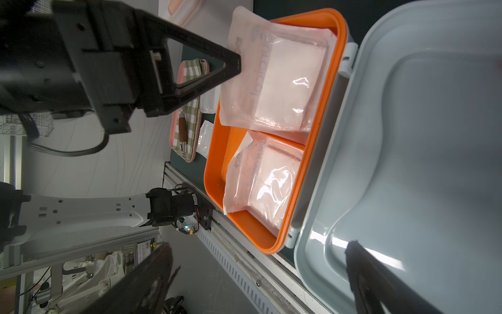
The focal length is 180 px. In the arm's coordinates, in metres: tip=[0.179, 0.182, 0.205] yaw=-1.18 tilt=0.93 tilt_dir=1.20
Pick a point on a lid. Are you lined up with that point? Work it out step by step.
Lid: pixel (406, 192)
Where the gripper would land if lowered straight down: (330, 222)
Gap right in the picture: about 0.057 m
Gap up in the picture: about 0.028 m
Picture right, in the arm's axes = (cos(yaw), sin(yaw)) = (cos(-1.18), sin(-1.18)) = (0.381, -0.925)
Picture up, in the arm's axes = (-sin(yaw), cos(yaw)) = (0.925, 0.381)
Move = gap right * picture right + gap up * picture up = 0.057 * (0.381, -0.925) + 0.028 * (0.925, 0.381) = (0.048, -0.042) m
Target = tip + move = (0.179, 0.182) + (0.048, -0.042) = (0.227, 0.140) m
Distance to move = sqrt(0.048^2 + (-0.042)^2) = 0.064 m
Lined up (within 0.02 m)? 0.064 >= 0.02, so no
